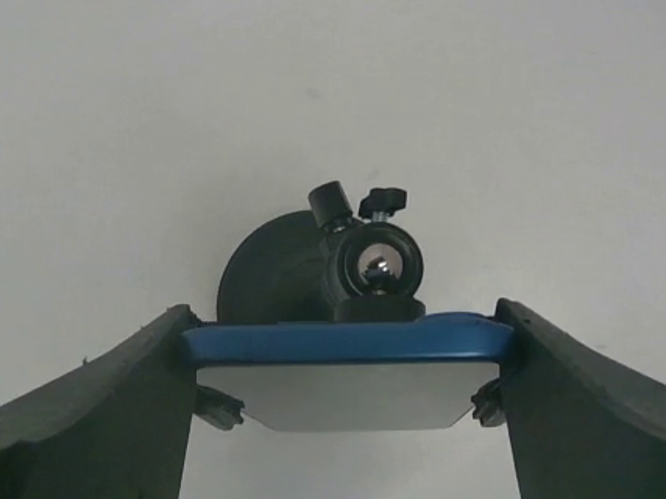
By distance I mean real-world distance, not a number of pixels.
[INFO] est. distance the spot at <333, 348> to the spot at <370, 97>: 33.8 centimeters
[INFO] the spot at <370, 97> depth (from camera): 43.9 centimeters
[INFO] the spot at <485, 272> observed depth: 40.0 centimeters
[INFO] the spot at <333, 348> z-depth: 12.7 centimeters
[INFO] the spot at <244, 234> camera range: 40.5 centimeters
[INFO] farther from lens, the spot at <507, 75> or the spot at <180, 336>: the spot at <507, 75>
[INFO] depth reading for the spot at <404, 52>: 45.1 centimeters
